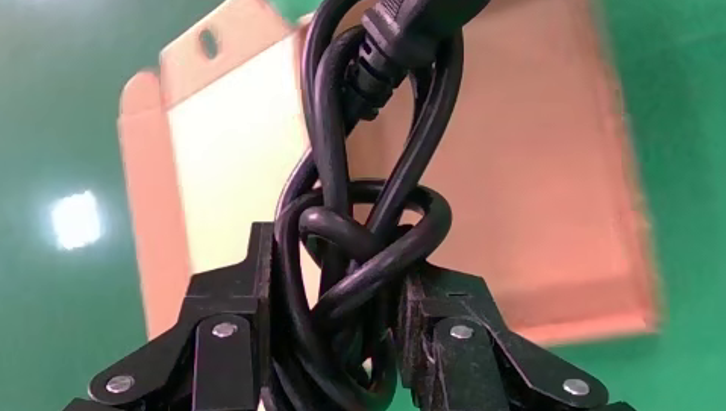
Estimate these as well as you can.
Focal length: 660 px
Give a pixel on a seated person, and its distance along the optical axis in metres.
I can't find the seated person in this picture.
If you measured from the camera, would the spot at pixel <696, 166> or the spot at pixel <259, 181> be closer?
the spot at pixel <696, 166>
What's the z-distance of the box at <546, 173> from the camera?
0.432 meters
